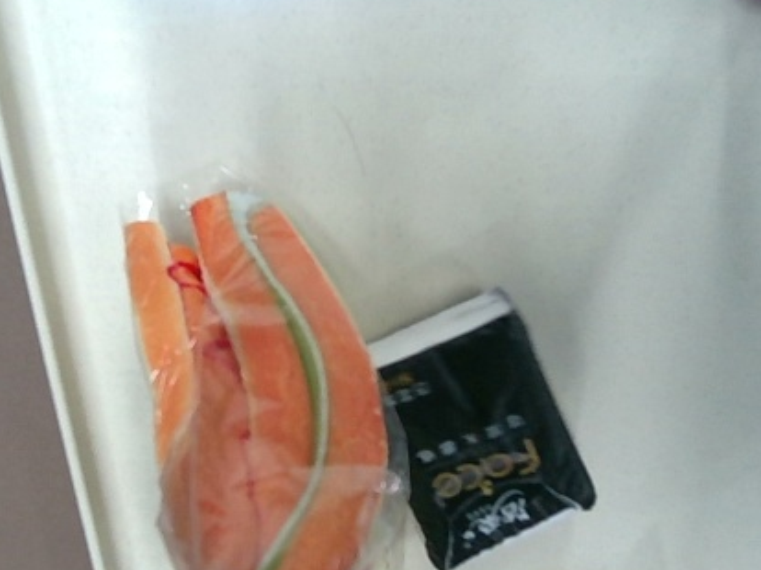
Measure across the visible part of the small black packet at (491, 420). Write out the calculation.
Physical span ~ 4.4 cm
Endpoints: (409, 457), (552, 394)
Apparent span = sqrt((552 - 409)**2 + (457 - 394)**2) = 156 px
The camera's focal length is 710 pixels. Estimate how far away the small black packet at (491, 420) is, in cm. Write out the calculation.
Distance = focal length * physical span / apparent span = 710 * 4.4 / 156 = 20.0 cm
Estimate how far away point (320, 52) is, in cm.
19.3
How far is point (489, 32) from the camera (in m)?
0.195
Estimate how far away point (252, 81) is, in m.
0.194
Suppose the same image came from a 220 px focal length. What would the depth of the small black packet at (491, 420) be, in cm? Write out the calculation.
Distance = focal length * physical span / apparent span = 220 * 4.4 / 156 = 6.2 cm
